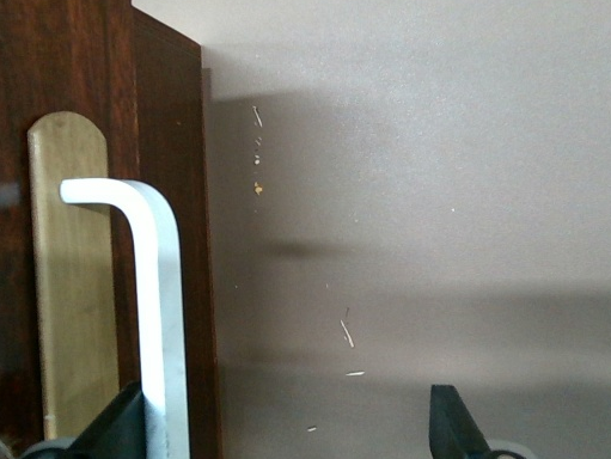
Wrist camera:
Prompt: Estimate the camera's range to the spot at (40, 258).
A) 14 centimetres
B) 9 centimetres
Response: A

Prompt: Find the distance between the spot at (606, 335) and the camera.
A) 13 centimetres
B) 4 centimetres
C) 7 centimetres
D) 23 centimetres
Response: D

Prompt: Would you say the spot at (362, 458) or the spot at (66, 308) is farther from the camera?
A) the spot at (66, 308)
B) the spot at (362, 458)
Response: B

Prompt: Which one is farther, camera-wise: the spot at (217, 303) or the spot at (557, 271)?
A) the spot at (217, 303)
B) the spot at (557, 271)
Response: A

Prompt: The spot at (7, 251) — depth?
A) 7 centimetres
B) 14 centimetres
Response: B

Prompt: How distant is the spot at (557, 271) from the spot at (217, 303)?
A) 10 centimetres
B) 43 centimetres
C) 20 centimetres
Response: C

